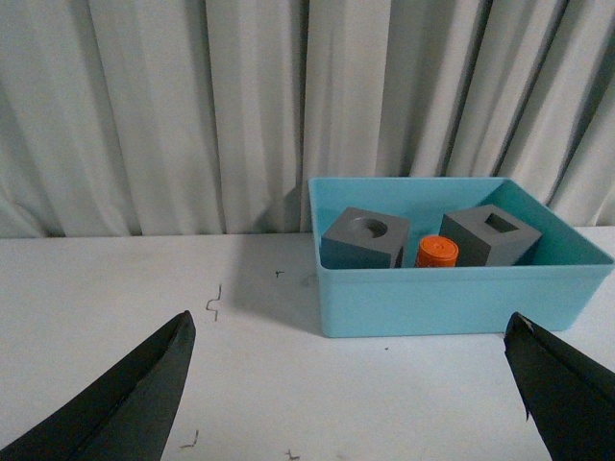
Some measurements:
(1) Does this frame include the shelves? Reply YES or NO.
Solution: NO
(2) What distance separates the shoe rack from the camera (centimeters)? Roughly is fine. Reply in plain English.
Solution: I don't see any shoe rack in this image.
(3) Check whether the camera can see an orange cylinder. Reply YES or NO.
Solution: YES
